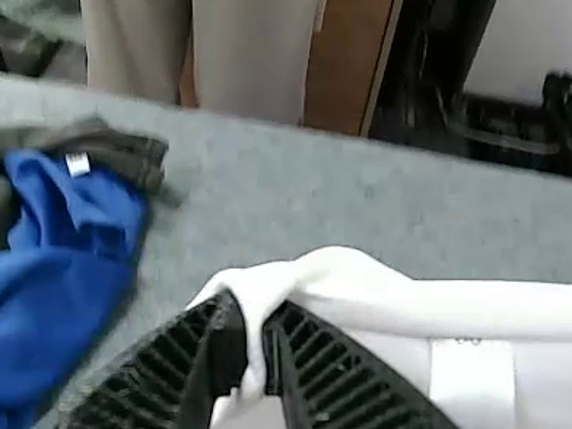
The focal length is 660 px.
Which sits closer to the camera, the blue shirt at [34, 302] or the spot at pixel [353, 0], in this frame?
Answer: The blue shirt at [34, 302].
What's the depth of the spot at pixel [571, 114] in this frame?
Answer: 1.418 metres.
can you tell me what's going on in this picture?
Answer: a dark gripper is pinching some white fabric over a table, with more cloth lying to the left and someone in light trousers standing behind.
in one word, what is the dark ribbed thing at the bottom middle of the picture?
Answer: gripper
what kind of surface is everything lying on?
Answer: a flat grey tabletop
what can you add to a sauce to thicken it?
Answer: a cornstarch slurry
